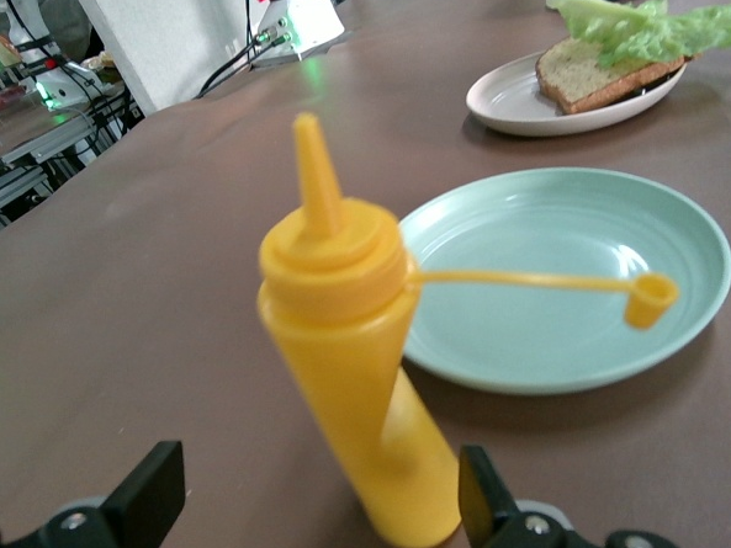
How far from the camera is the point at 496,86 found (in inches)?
21.45

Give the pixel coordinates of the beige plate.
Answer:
(502,106)

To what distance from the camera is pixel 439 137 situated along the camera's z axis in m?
0.52

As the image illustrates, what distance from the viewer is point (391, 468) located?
0.15 m

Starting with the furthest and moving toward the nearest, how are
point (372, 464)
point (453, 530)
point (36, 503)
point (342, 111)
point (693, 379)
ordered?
point (342, 111) > point (36, 503) > point (693, 379) > point (453, 530) > point (372, 464)

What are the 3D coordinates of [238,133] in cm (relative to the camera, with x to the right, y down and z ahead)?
(-19.8, -21.9, 74.1)

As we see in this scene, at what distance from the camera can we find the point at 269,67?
1.09 metres

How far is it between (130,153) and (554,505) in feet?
2.89

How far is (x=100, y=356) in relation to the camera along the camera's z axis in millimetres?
375

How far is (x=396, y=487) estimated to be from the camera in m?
0.16

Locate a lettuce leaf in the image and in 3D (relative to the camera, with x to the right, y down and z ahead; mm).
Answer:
(650, 27), at (253, -220, 429)

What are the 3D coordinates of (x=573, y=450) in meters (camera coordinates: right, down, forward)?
(0.093, 0.079, 0.212)

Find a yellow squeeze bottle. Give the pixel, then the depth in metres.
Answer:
[348,354], 0.111 metres

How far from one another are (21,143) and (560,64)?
1.46 m

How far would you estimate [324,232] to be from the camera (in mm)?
109

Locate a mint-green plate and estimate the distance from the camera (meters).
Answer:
(539, 335), 0.259 meters

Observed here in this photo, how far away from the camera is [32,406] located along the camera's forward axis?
0.35 meters

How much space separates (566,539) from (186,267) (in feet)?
1.35

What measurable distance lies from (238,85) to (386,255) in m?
1.05

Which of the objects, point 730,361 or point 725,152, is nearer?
point 730,361

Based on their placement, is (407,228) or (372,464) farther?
(407,228)
